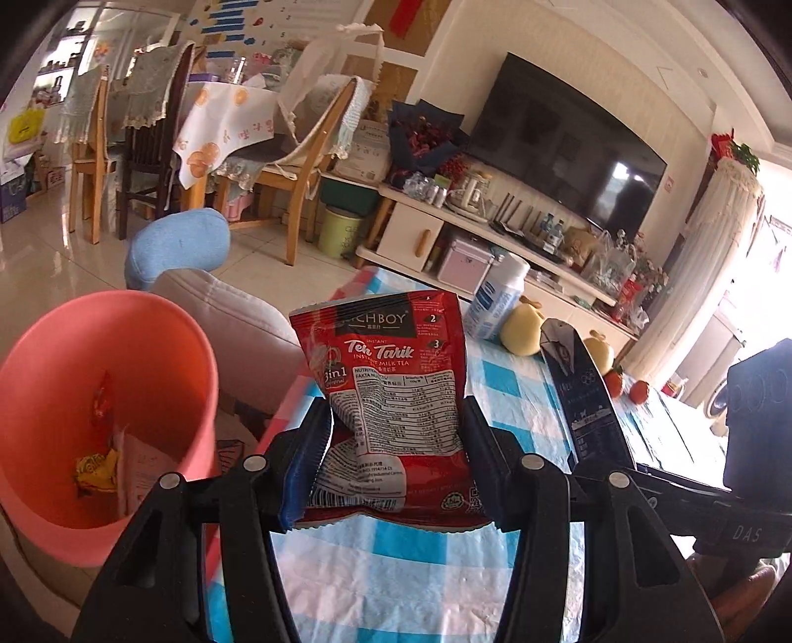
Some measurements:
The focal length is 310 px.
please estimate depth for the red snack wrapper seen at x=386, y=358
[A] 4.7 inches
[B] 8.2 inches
[A]
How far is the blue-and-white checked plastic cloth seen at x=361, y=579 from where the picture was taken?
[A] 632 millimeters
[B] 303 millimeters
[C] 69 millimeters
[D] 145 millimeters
[D]
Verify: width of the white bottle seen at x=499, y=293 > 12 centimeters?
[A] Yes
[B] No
[B]
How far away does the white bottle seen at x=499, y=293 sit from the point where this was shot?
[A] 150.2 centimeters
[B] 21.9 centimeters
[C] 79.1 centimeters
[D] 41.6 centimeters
[D]
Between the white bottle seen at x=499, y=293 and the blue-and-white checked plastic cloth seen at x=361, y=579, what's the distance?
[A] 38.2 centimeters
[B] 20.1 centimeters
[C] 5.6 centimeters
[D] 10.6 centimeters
[A]
